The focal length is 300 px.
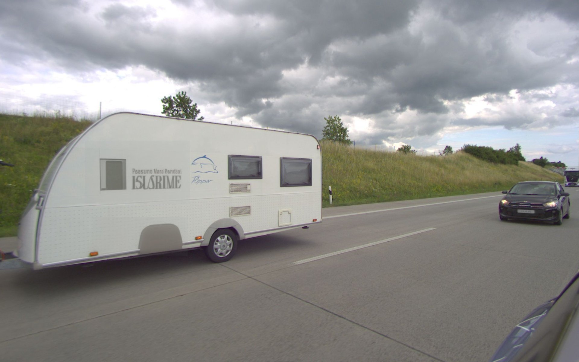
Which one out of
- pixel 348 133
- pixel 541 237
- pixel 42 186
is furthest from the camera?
pixel 348 133

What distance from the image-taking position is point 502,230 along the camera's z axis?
8611 millimetres

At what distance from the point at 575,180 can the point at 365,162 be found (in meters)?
56.8

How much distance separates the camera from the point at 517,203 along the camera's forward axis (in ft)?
34.6

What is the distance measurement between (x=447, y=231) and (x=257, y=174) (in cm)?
588

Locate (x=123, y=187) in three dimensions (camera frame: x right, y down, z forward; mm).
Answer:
(-2340, 132, 4329)

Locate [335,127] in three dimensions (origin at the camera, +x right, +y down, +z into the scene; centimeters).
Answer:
(767, -742, 4580)

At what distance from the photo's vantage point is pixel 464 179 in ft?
141

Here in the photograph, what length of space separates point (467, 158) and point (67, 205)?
8053cm

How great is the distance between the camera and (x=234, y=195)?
5570 mm

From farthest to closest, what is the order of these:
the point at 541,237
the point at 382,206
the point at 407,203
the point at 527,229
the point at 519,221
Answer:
the point at 407,203 > the point at 382,206 > the point at 519,221 > the point at 527,229 > the point at 541,237

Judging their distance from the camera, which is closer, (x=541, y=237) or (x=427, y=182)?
(x=541, y=237)

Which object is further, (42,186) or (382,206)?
(382,206)

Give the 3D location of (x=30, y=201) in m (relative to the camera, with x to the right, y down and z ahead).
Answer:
(-3.50, 0.32, 4.12)

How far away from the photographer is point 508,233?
815 cm

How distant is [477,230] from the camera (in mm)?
8607

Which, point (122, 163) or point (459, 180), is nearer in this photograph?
point (122, 163)

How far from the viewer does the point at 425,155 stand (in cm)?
5211

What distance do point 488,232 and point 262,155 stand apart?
6.81 m

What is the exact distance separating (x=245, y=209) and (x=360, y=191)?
20.4 m

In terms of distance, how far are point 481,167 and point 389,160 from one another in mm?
37639

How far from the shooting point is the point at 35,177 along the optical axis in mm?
4191

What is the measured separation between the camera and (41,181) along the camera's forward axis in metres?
4.34
